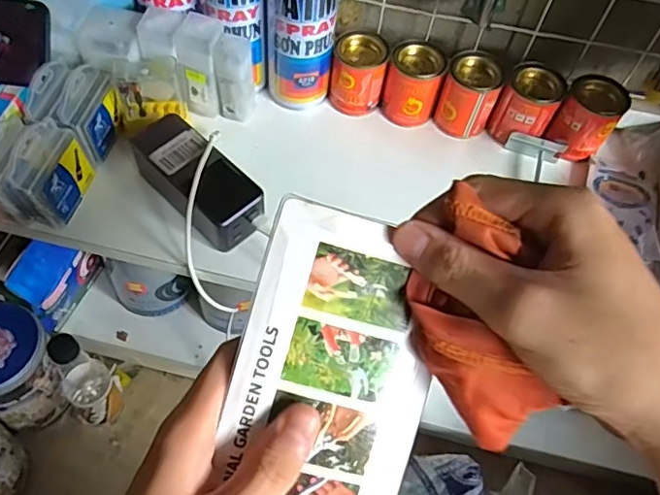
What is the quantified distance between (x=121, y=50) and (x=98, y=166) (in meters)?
0.110

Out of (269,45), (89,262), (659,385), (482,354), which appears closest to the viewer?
(659,385)

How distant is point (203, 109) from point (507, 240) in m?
0.415

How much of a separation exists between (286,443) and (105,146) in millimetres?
395

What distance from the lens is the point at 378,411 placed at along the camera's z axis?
25.4cm

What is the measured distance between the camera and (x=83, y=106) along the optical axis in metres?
0.497

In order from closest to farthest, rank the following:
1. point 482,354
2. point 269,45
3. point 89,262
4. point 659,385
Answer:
point 659,385, point 482,354, point 269,45, point 89,262

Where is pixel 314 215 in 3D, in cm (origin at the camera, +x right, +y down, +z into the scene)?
(-0.7, -1.4, 24.5)

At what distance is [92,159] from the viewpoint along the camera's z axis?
1.688 feet

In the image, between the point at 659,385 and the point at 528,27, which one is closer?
the point at 659,385

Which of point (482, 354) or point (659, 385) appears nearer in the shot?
point (659, 385)

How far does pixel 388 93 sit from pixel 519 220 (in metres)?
0.374

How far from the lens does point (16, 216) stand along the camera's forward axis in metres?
0.480

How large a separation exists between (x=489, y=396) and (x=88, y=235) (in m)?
0.397

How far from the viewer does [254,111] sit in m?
0.585

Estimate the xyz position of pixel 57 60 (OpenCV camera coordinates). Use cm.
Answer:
(-25.5, -17.5, 50.7)

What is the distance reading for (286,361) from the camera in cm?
24.6

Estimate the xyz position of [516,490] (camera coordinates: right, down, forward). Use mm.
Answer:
(215, 281, 652)

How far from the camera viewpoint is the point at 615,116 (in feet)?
1.789

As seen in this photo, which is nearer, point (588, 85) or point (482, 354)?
point (482, 354)

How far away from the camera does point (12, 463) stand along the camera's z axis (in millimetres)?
640

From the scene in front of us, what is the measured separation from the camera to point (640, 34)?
0.564 meters

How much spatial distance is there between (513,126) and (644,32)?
0.505 feet
